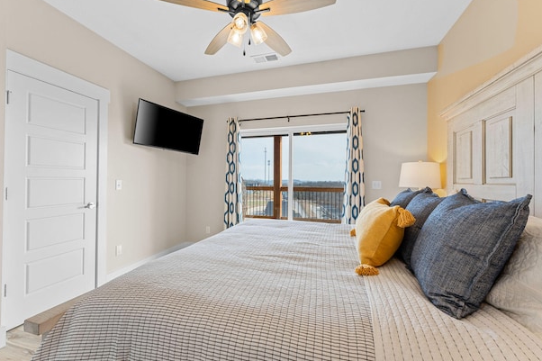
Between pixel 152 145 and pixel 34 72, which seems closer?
pixel 34 72

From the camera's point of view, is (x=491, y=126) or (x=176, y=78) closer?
(x=491, y=126)

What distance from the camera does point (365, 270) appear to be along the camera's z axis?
1.19 metres

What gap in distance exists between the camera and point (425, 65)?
2902mm

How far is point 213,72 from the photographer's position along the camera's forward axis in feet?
11.7

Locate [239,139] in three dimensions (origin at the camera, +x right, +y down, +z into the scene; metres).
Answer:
(-0.48, -0.63, 3.92)

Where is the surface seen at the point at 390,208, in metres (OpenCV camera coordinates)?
(0.63, 0.15, 1.37)

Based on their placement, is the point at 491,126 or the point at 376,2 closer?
the point at 491,126

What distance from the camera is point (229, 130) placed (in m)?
3.91

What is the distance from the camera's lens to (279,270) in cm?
126

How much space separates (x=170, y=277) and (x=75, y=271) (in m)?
2.08

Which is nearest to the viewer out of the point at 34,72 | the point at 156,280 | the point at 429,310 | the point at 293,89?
the point at 429,310

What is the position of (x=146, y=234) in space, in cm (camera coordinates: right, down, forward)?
(-169, 73, 343)

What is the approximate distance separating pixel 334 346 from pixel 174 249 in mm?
3691

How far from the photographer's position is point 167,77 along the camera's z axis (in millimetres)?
3748

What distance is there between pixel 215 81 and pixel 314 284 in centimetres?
336

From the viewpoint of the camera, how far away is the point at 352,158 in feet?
11.1

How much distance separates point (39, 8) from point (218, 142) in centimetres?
241

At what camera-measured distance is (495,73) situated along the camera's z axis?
6.00 ft

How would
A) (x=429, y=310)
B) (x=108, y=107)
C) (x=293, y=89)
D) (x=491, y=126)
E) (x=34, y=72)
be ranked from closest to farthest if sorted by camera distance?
(x=429, y=310), (x=491, y=126), (x=34, y=72), (x=108, y=107), (x=293, y=89)

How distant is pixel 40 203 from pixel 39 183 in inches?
6.8

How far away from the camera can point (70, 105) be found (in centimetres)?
242

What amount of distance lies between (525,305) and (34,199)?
10.2 feet
